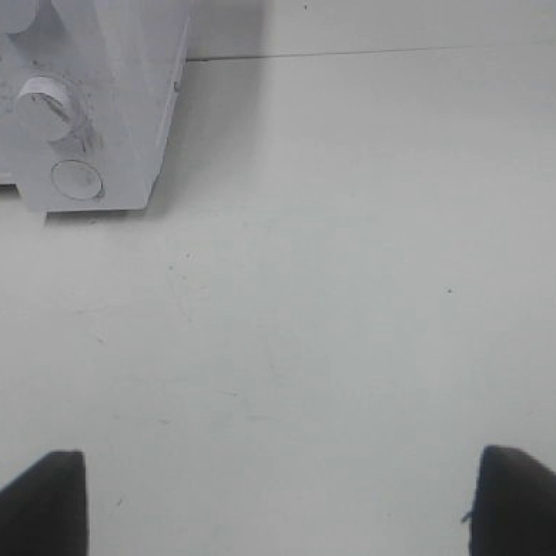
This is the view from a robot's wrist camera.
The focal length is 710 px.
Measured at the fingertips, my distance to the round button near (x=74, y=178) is 0.441 metres.
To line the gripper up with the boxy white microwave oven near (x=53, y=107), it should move 0.135 metres left and 0.033 metres up.
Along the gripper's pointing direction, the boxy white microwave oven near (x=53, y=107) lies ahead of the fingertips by 0.370 metres.
